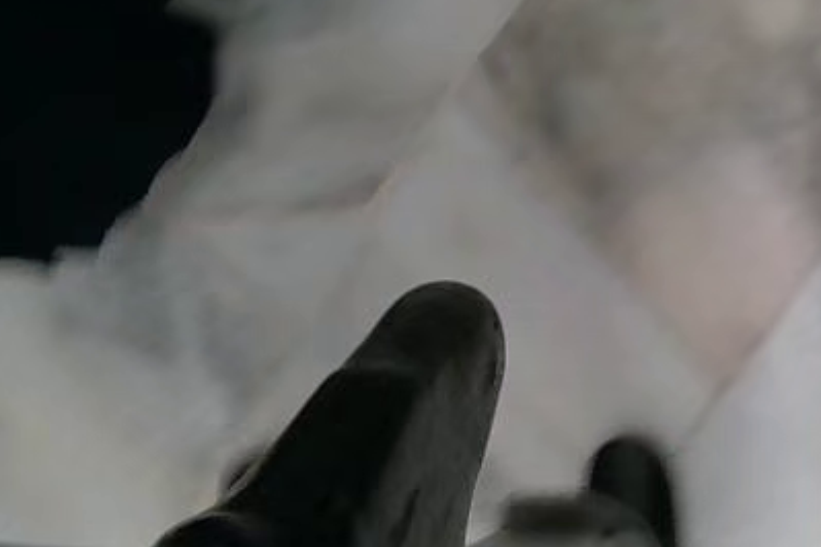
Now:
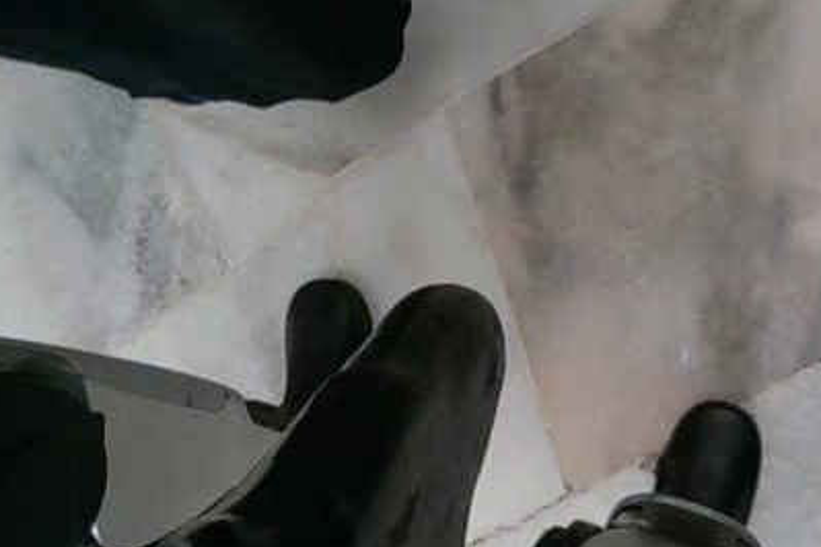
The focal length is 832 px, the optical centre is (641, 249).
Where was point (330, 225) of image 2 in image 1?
[387, 248]
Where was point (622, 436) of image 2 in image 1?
[746, 315]
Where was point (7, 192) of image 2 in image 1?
[60, 360]
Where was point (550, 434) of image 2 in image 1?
[679, 344]
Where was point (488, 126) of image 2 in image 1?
[498, 93]
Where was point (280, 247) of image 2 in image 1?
[349, 290]
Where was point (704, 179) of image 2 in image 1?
[716, 52]
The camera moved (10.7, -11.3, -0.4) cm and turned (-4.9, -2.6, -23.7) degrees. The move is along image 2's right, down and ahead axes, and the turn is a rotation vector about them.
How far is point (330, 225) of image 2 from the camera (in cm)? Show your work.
Same point in image 1: (387, 248)
Lens distortion: small
Corrected for the turn = (387, 248) rotated by (4.9, 2.6, 23.7) degrees = (461, 85)
Disparity in y = 85 - 225 = -140 px
Pixels from centre = 85 - 249 = -164 px
Depth = (focal length * move down - pixels from centre * move ahead) / disparity = (832 * (-11.3) - (-164) * (-0.4)) / (-140) = (-9401.6 - 65.6) / (-140) = -9467.2 / (-140) = 67.6 cm
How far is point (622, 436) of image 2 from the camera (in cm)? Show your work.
Same point in image 1: (746, 315)
Lens distortion: small
Corrected for the turn = (746, 315) rotated by (4.9, 2.6, 23.7) degrees = (762, 290)
Disparity in y = 290 - 436 = -146 px
Pixels from centre = 290 - 249 = 41 px
Depth = (focal length * move down - pixels from centre * move ahead) / disparity = (832 * (-11.3) - 41 * (-0.4)) / (-146) = (-9401.6 - (-16.4)) / (-146) = -9385.2 / (-146) = 64.3 cm
